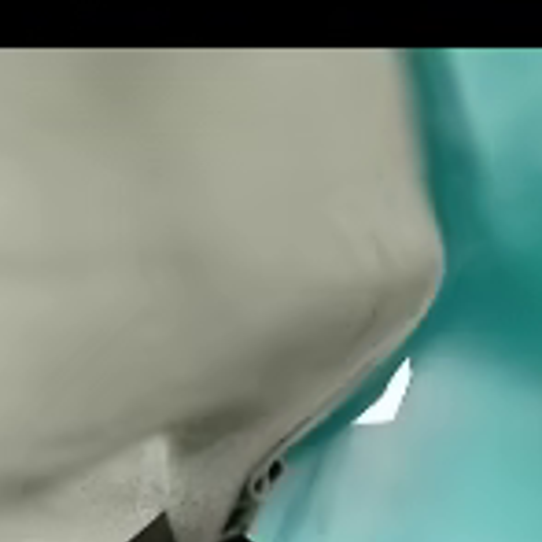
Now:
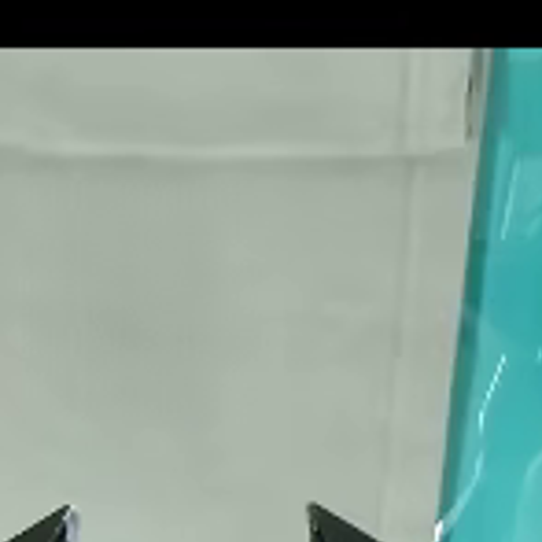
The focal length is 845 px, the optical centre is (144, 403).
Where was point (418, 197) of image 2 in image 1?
out of view
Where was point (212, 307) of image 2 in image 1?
[107, 167]
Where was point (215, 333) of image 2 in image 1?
[122, 202]
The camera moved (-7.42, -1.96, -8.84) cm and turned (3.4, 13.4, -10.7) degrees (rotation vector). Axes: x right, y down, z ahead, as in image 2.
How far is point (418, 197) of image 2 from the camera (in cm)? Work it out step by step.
Match in image 1: out of view, so can't triangulate
Depth by eye ≈ 26.9 cm
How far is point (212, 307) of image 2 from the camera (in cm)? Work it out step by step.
Match in image 1: (107, 167)
Lens distortion: small
Without the rotation = (107, 167) rotated by (-3.4, -13.4, 10.7) degrees = (-52, 192)
Disparity in x = -52 − 212 = -264 px
Pixels from centre = -52 − 144 = -196 px
Depth = (focal length × move right − pixels from centre × move ahead) / disparity = (845 × (-7.42) − (-196) × (-8.84)) / (-264) = (-6269.9 − 1732.64) / (-264) = -8002.54 / (-264) = 30.3 cm
